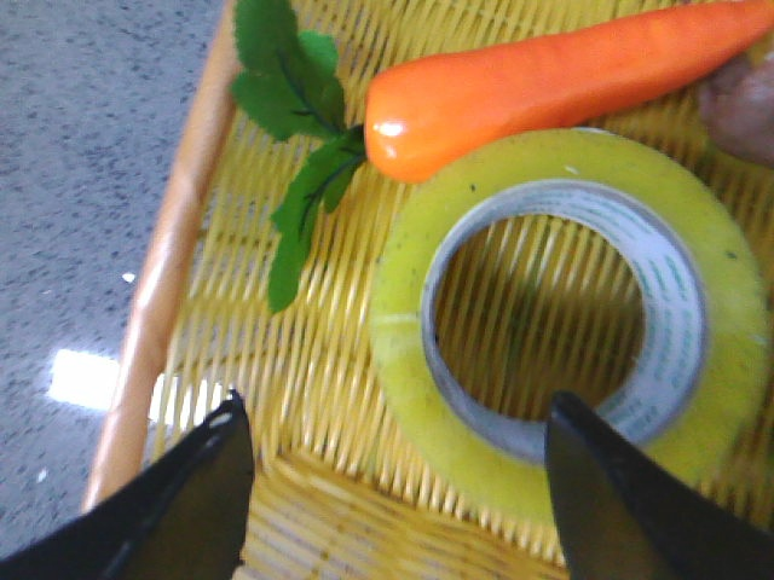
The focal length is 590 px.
Were the tape at (692, 389) moved across to the gripper's other side, would it appear right of the gripper in the image? no
Is a leftward sweep from the image centre the one that risks meeting the tape at (692, 389)? no
